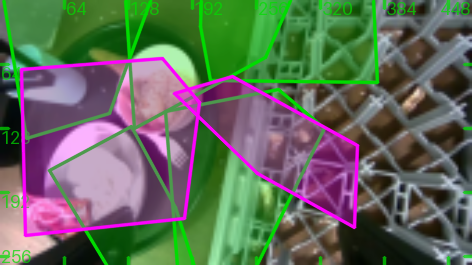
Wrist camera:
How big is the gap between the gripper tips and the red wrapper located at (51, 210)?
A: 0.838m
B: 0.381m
B: 0.381m
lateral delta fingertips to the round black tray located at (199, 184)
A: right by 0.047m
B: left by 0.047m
B: left by 0.047m
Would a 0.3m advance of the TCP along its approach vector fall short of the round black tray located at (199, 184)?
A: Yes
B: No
B: No
